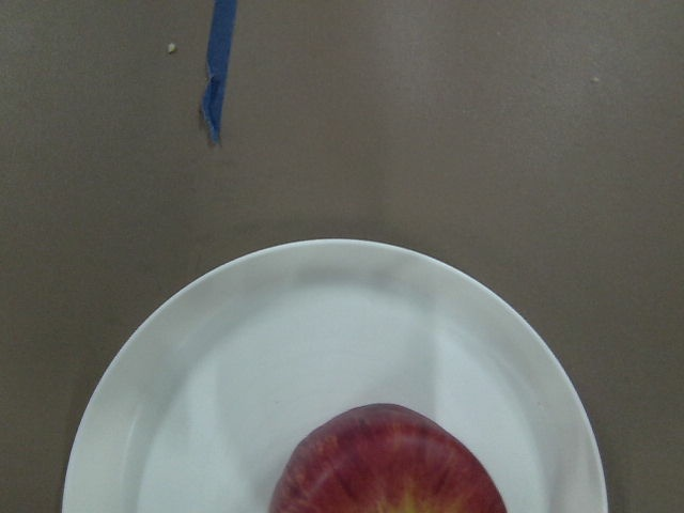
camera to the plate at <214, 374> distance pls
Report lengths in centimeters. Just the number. 19.0
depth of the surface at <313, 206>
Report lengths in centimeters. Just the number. 20.5
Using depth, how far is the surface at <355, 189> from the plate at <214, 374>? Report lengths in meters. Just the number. 0.093
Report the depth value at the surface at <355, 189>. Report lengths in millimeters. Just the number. 206
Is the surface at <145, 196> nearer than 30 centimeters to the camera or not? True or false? true
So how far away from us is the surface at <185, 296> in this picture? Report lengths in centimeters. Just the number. 18.1
